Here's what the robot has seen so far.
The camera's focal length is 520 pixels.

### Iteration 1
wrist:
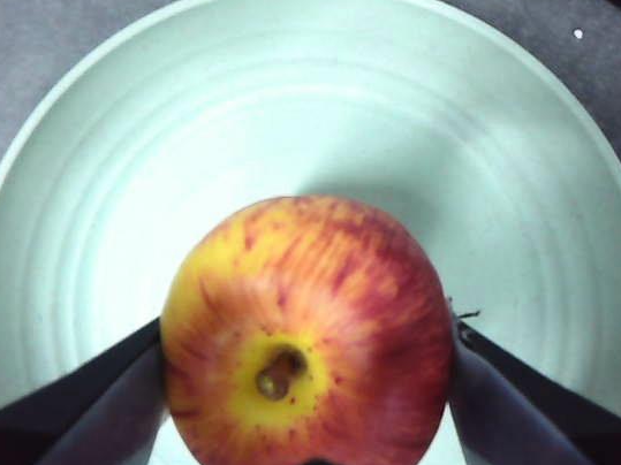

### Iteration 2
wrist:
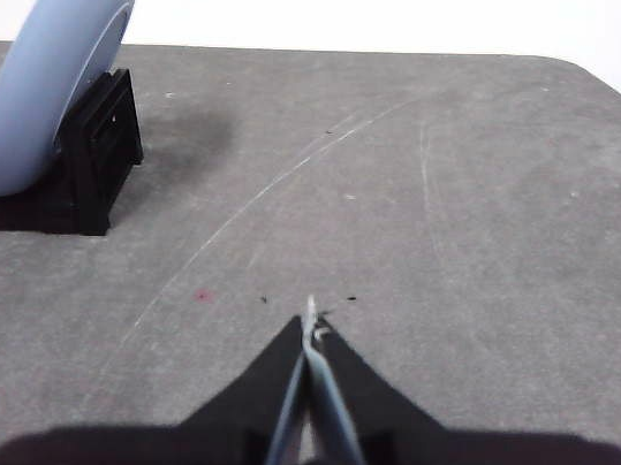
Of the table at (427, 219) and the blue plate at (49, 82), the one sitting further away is the table.
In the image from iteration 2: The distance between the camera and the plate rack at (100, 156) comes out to 35 centimeters.
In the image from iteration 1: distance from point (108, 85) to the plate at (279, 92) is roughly 5 centimeters
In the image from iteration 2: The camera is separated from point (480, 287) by 33 centimeters.
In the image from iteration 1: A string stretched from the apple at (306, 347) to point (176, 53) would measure 11 centimeters.
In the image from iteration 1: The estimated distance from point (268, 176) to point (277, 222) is 7 centimeters.
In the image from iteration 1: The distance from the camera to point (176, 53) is 16 centimeters.
